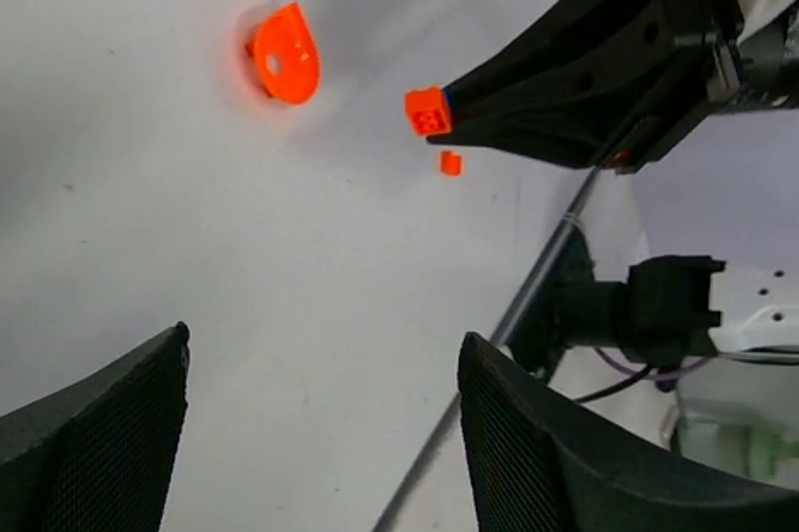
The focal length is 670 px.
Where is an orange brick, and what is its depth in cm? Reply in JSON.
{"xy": [428, 110], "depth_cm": 29.6}
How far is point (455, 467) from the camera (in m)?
0.501
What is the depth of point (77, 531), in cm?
9.1
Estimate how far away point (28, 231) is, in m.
0.263
